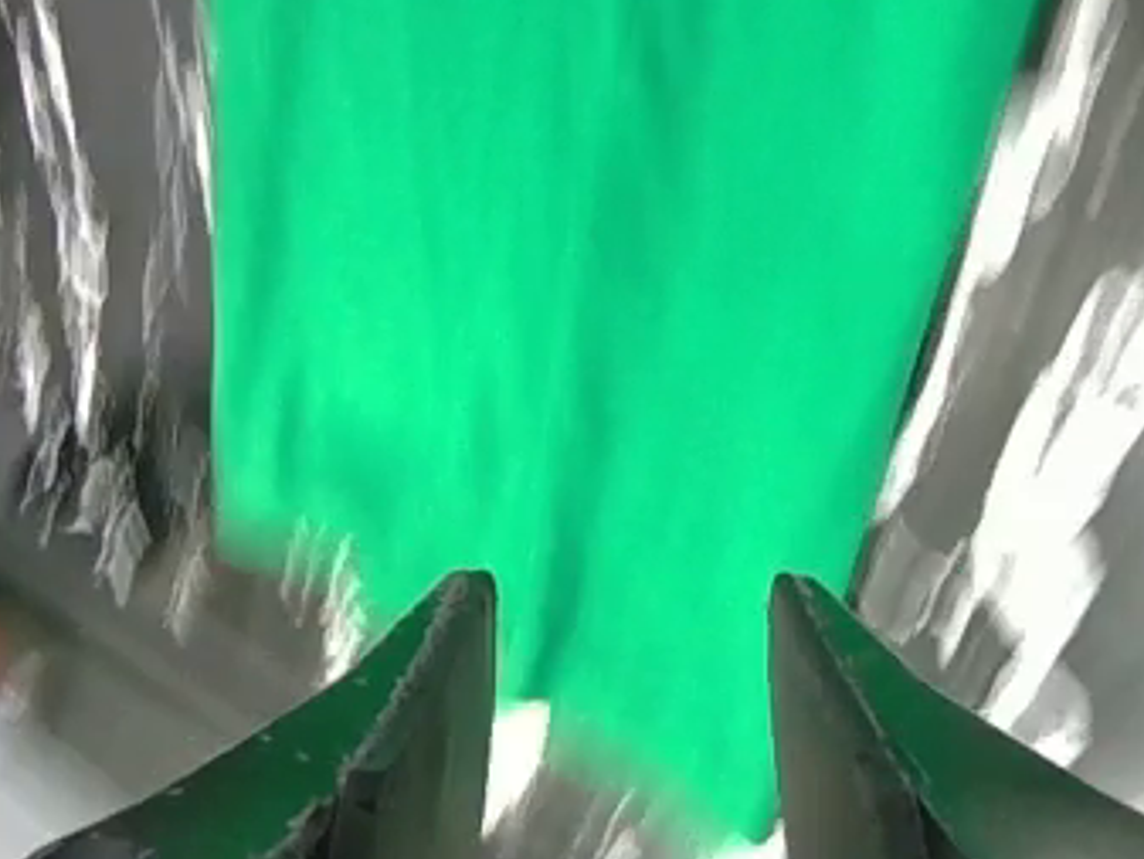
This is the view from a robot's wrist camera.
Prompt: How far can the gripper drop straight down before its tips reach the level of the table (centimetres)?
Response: about 14.0 cm

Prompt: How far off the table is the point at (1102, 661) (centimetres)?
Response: about 0.0 cm

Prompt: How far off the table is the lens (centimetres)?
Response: about 23.9 cm

